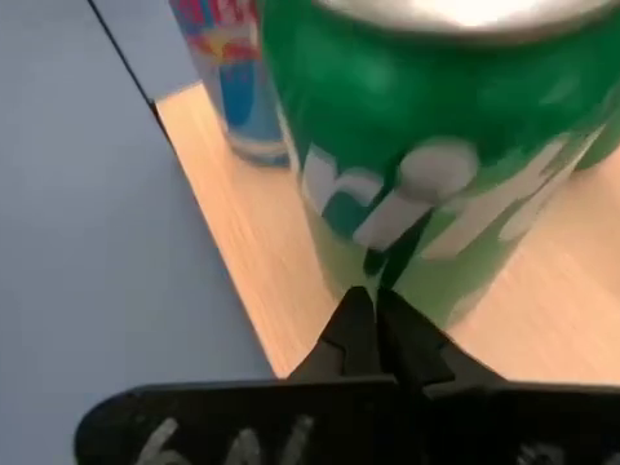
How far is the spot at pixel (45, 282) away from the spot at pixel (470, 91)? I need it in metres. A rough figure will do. 0.24m
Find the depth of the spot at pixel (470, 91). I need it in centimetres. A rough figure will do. 6cm
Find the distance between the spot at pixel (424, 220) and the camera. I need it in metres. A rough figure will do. 0.08m
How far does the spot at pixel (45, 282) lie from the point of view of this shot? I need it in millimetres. 231mm
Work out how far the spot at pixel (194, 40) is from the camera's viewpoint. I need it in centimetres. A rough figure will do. 14cm
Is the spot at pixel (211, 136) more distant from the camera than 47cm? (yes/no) no
